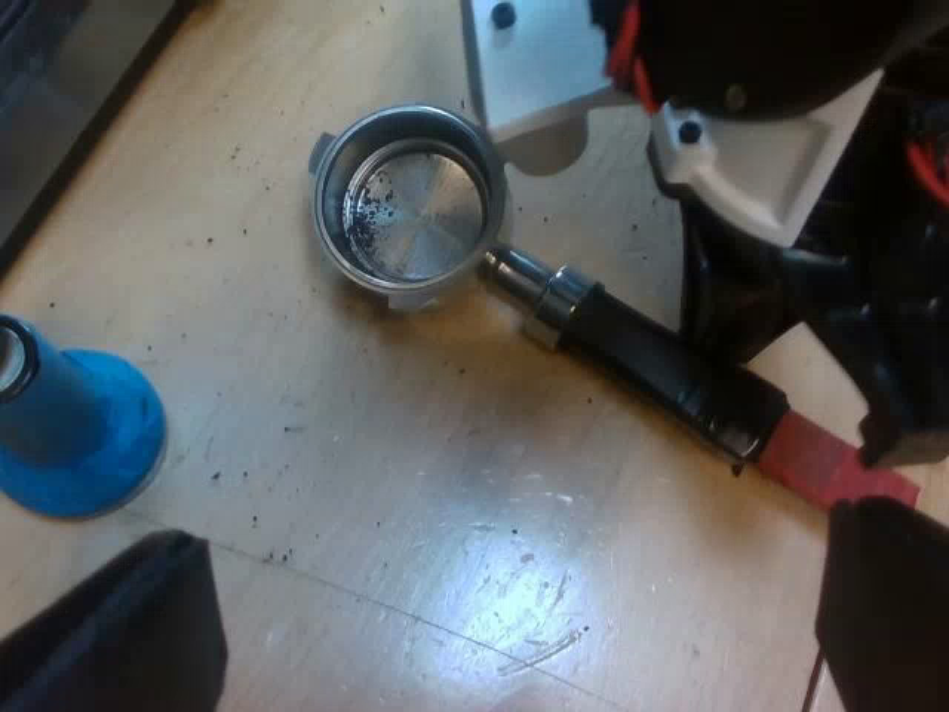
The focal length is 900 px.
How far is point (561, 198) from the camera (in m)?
0.324
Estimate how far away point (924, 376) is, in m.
0.190
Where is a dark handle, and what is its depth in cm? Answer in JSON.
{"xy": [660, 371], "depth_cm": 28.4}
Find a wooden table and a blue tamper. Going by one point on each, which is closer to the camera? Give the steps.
Wooden table: pixel (371, 505), depth: about 27.9 cm
Blue tamper: pixel (74, 430), depth: about 24.3 cm
Compare the depths: 24.3 < 27.9
Closer: blue tamper
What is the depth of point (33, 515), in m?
0.267
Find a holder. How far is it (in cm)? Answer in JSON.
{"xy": [552, 303], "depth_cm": 28.7}
